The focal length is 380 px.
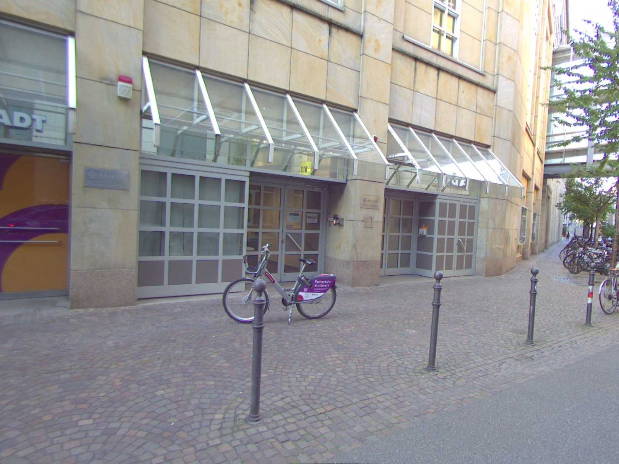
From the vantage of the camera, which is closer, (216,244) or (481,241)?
(216,244)

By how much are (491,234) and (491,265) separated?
0.94m

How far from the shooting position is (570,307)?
24.5 feet

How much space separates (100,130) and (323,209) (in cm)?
504

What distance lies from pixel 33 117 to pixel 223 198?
9.88 ft

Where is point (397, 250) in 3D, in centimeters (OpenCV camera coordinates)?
(260, 52, 1101)

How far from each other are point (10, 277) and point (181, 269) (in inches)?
98.4

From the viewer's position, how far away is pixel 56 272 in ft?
21.9

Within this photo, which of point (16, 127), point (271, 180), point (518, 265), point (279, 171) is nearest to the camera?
point (16, 127)

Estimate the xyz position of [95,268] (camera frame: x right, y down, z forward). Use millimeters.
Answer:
(-3197, 522, 5967)

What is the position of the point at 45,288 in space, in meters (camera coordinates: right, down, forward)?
(-4.31, 0.90, 6.59)

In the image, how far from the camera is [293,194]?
11111mm

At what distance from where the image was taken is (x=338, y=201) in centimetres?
900

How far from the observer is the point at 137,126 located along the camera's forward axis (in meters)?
6.54

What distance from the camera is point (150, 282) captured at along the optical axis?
673 centimetres

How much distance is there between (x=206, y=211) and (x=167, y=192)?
2.61 feet

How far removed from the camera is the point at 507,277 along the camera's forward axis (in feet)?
36.3

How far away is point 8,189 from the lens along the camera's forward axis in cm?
628

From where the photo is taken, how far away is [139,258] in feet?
21.8

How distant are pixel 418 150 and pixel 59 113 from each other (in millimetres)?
7759

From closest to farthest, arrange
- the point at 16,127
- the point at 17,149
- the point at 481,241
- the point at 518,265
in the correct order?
the point at 16,127 → the point at 17,149 → the point at 481,241 → the point at 518,265

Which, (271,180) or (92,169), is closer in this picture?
(92,169)

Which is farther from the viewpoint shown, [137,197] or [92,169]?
[137,197]
